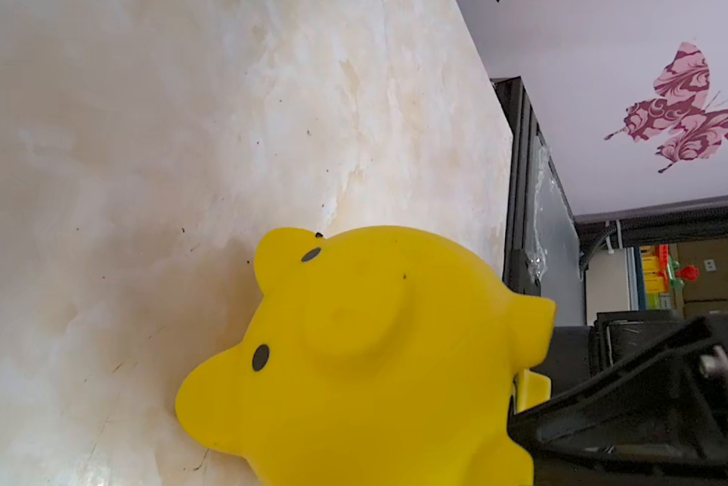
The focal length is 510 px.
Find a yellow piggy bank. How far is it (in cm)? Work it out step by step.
Pixel: (357, 397)
Edge pixels: (252, 321), (531, 475)
Size in the image = √((531 − 252)² + (475 − 321)²) = 319 px
Physical size ≈ 9.2 cm
Distance from the camera = focal length × physical size ÷ size in the image = 510 × 9.2 ÷ 319 = 14.7 cm
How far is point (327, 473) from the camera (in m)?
0.141
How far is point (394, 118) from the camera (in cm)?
33.0
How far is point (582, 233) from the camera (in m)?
0.777
